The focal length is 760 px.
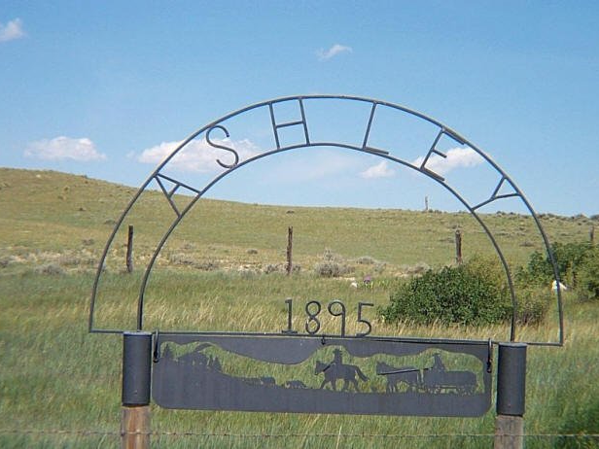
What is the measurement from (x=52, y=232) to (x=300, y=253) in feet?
47.2

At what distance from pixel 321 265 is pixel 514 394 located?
60.4 feet

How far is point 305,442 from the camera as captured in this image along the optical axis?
5851 mm

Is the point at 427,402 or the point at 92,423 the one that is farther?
the point at 92,423

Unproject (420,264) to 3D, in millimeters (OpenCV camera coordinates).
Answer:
(4657, 1553, 29350)

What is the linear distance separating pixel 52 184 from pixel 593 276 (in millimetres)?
61740

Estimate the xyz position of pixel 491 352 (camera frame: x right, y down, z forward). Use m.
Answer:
(1.15, 0.76, 4.56)

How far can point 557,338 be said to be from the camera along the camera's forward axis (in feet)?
32.8

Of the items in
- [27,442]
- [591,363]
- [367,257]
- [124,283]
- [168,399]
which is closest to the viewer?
[168,399]

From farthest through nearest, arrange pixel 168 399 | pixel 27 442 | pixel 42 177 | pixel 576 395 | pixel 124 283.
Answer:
pixel 42 177, pixel 124 283, pixel 576 395, pixel 27 442, pixel 168 399

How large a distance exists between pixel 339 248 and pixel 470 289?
1289 inches

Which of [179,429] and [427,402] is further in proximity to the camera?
[179,429]

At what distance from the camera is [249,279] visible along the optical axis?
59.1ft

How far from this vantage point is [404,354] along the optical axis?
4.56 meters

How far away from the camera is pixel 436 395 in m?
4.59

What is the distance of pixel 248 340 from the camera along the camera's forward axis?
15.0ft

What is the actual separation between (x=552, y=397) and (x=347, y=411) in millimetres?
2970

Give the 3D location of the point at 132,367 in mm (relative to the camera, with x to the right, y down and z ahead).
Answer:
(-971, 835, 4458)

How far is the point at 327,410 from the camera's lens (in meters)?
4.56

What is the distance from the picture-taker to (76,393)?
7210 mm

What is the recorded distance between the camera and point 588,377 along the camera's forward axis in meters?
7.50

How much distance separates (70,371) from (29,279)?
33.4ft
